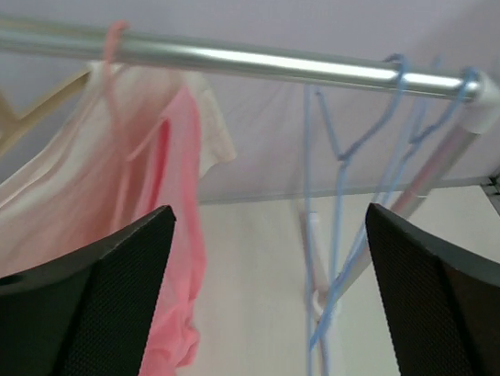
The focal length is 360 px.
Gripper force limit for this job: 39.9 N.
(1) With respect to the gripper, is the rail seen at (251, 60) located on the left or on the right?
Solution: left
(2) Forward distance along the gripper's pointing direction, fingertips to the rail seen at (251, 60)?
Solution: around 10.0 centimetres
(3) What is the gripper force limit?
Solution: The gripper force limit is 39.9 N.
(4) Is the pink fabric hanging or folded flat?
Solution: Hanging
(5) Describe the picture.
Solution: A blurry view past two dark gripper fingers shows a metal rail with pink and cream fabric hanging on the left and blue cords hanging on the right.
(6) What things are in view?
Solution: A metal rail, hanging pink and cream fabric, blue cords, a pale pole and two dark gripper fingers.
